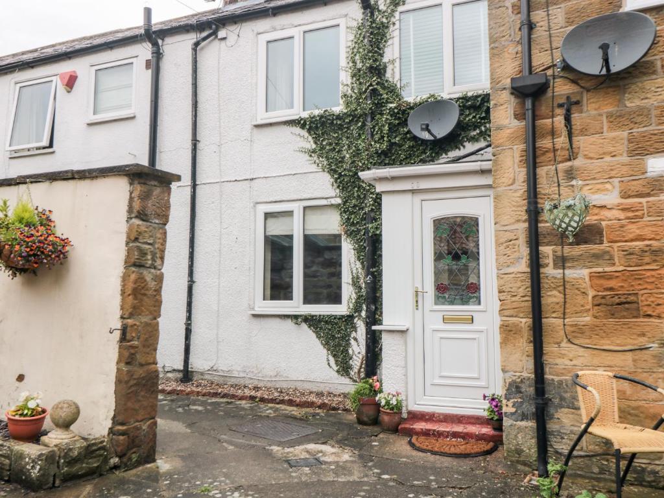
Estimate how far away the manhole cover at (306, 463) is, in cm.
463.3
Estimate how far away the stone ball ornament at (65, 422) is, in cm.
406.6
